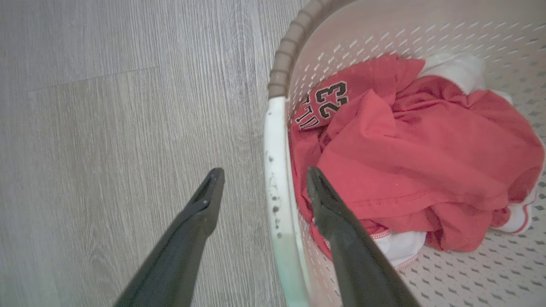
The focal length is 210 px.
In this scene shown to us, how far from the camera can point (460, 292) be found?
0.156 m

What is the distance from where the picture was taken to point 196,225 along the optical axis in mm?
71

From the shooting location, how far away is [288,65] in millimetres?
107

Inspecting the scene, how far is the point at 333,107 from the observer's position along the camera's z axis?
0.203 m

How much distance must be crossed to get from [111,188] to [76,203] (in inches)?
2.09

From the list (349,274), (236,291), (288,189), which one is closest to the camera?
(349,274)

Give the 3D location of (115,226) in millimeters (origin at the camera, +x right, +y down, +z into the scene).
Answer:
(-195, 102, 254)

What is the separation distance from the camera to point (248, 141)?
254 millimetres

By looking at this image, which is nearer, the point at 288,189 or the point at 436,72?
the point at 288,189

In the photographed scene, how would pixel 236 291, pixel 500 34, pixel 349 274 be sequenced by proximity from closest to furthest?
pixel 349 274, pixel 500 34, pixel 236 291

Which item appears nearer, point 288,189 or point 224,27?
point 288,189

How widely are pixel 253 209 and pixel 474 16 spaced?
27.5 cm

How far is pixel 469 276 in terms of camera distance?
16.8 centimetres

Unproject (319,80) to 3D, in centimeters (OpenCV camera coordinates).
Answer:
(4.6, -6.3, 19.9)

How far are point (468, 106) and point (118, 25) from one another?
409mm

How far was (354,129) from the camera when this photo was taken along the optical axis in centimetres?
17.4

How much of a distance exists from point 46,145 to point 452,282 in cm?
47.1

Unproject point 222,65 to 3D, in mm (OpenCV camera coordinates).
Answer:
(-60, -99, 256)

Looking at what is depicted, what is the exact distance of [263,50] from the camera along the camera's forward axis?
0.839 feet

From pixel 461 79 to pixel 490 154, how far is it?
0.253 ft

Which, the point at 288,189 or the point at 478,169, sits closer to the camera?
the point at 288,189

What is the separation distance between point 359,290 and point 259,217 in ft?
0.667

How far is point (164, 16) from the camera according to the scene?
25.6cm
